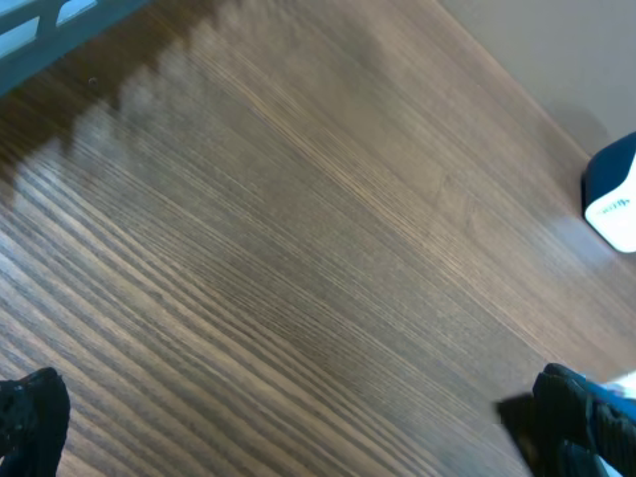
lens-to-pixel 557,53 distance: 0.537 m
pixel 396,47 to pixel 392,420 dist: 0.348 m
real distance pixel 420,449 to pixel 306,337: 0.092 m
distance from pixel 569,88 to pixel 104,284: 0.602 m
